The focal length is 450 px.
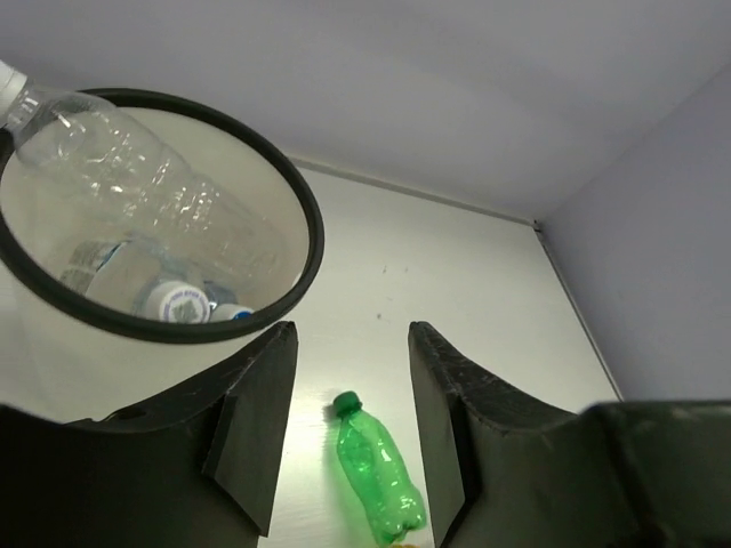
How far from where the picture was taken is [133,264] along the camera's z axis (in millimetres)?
271

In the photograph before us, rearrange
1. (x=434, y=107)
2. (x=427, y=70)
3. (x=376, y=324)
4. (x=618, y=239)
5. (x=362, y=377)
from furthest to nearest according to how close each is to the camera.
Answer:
(x=618, y=239), (x=434, y=107), (x=427, y=70), (x=376, y=324), (x=362, y=377)

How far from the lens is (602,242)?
0.95 meters

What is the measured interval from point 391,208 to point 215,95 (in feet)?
1.10

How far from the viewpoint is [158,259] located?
285mm

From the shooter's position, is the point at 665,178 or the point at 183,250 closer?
the point at 183,250

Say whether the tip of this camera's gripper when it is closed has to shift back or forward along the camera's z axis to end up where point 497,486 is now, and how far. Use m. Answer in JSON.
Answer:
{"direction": "back", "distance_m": 0.093}

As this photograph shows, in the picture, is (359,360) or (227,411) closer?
(227,411)

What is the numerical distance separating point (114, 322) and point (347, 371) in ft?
1.22

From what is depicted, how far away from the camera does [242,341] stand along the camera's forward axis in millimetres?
256

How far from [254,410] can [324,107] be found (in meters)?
0.68

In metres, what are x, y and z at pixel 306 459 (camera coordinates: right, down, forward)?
(-0.066, 0.190, 0.473)

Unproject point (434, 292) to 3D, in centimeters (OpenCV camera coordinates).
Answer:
(10.7, 2.0, 72.7)

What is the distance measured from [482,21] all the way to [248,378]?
2.290 ft

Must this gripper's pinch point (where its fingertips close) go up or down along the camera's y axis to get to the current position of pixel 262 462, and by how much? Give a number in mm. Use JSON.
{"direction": "down", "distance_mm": 26}

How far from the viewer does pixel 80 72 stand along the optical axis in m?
0.58

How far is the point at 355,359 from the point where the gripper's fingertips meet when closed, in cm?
43.7

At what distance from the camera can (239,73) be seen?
63.0 centimetres

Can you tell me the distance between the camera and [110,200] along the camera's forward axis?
0.28 m

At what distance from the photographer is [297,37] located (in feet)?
1.98

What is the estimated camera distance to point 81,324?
0.22 meters

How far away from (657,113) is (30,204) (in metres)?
1.01

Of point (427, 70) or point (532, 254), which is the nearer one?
point (427, 70)

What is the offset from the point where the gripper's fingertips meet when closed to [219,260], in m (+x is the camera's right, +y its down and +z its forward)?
(-0.099, -0.030, 0.165)

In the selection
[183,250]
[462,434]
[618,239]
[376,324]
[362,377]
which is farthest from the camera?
[618,239]

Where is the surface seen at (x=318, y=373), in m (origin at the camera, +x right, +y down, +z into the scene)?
(-0.061, 0.112, 0.537)

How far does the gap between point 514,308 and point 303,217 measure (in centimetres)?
58.3
